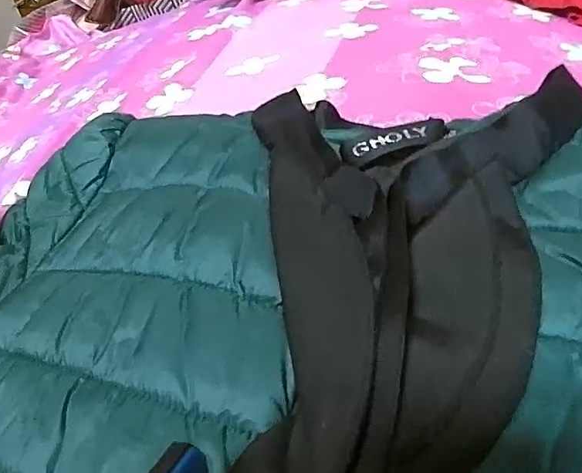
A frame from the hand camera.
Estimate how far from the lens pixel x=324, y=217 is. (Unit: cm) Round it. Write numbers in words.
=> Eighteen centimetres
Estimate how far from the lens pixel x=494, y=336 is. (Unit: cm) Round it. Write numbers in words.
=> Thirteen centimetres
Estimate how far from the lens pixel x=120, y=385 is. (Unit: cm) Round it. Write numbers in words.
=> Sixteen centimetres
Estimate how far from the lens pixel x=362, y=393 is. (Unit: cm) Round it. Write numbers in words.
=> Thirteen centimetres
